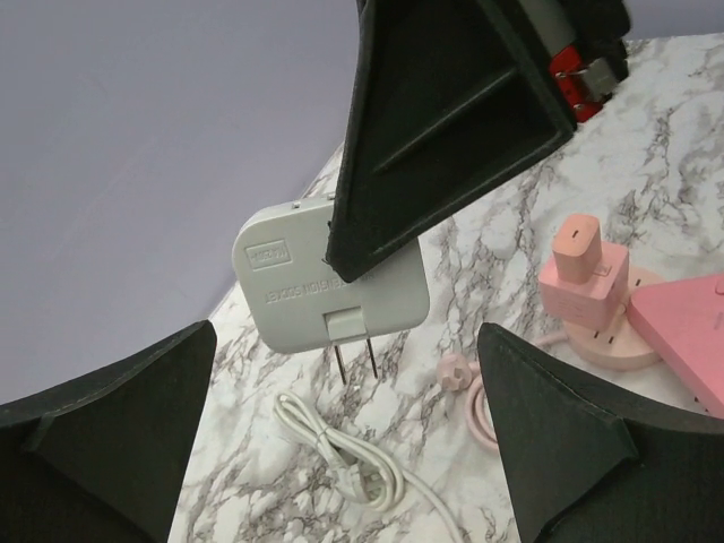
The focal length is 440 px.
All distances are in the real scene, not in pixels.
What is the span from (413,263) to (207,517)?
489 mm

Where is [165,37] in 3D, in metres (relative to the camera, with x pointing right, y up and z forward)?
(-0.260, 0.310, 0.569)

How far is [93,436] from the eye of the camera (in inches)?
3.27

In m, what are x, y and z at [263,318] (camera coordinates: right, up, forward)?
(-0.037, -0.015, 0.161)

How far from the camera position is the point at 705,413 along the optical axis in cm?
35.6

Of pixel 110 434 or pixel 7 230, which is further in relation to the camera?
pixel 7 230

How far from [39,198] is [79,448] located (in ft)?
1.819

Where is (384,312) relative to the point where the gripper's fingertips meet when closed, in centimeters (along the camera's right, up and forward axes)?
(1.3, 0.6, 1.2)

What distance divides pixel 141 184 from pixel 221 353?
258 millimetres

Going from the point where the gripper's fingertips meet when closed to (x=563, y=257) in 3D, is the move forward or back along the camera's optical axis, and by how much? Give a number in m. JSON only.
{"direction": "forward", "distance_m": 0.212}

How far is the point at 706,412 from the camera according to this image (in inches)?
14.08

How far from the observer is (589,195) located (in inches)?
21.02

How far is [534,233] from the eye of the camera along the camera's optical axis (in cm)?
53.5

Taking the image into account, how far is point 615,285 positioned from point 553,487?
0.336m

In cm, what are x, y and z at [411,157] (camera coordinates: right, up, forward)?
(1.4, 3.6, 13.4)

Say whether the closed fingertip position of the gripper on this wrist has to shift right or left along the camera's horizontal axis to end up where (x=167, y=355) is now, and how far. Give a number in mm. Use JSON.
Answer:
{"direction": "left", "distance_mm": 44}

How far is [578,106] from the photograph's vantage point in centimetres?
11.7

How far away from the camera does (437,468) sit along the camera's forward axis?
1.407ft

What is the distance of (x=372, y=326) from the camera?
163 millimetres

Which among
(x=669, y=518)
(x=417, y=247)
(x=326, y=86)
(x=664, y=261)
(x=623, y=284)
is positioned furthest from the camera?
(x=326, y=86)

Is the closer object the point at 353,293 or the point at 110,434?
the point at 110,434

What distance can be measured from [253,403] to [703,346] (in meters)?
0.479

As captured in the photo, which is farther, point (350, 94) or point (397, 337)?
point (350, 94)

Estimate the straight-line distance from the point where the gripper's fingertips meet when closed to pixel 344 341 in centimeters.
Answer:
1.7

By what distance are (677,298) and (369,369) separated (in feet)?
1.034

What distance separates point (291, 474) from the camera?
1.608 feet

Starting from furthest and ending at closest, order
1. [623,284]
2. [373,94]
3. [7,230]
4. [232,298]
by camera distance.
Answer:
[232,298]
[7,230]
[623,284]
[373,94]
